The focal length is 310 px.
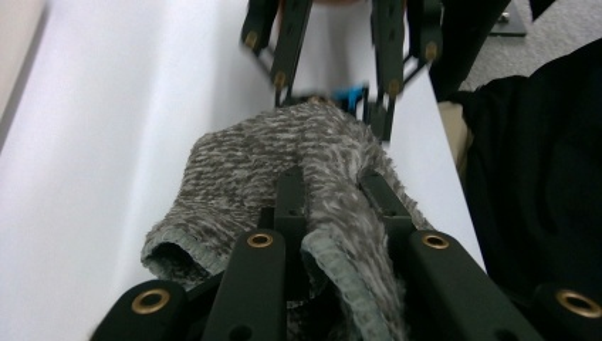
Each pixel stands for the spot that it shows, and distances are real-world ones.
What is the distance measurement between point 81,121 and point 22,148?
38 mm

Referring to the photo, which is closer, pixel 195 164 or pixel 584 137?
pixel 195 164

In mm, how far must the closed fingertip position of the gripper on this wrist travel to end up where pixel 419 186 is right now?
106

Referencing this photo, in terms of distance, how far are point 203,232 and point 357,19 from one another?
0.752ft

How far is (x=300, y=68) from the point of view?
0.758 feet

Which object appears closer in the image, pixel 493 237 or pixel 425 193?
pixel 425 193

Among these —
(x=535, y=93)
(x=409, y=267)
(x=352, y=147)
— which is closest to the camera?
(x=409, y=267)

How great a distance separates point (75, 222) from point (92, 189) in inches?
0.82

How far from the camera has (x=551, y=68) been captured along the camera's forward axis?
0.339m

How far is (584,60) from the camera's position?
31.7cm

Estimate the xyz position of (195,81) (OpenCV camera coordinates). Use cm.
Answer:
(-7.7, -6.4, 22.2)

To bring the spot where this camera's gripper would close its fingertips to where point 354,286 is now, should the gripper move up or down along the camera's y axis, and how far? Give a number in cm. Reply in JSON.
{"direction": "down", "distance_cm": 1.7}

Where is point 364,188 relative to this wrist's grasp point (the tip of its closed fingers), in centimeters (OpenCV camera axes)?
(0.9, -0.2, -2.2)

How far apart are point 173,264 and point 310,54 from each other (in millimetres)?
187

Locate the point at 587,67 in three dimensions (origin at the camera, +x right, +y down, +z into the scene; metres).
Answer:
(0.285, -0.103, 0.306)

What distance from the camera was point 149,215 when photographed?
0.182 meters

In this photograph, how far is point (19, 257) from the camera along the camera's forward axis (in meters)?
0.169

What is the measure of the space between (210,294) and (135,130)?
17.2cm

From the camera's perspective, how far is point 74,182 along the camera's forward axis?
18.8cm

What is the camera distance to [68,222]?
17.8cm

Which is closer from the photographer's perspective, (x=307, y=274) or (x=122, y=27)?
(x=307, y=274)

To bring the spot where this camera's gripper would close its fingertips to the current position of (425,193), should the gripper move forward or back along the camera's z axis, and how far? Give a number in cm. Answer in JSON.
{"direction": "forward", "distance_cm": 8.2}

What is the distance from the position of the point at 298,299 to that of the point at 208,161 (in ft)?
0.195

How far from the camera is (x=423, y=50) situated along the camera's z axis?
141 millimetres

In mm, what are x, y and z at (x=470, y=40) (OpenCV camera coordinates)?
(222, -171, 401)

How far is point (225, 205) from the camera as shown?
0.102 meters

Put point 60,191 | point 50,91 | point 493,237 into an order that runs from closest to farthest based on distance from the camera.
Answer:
point 60,191 → point 50,91 → point 493,237
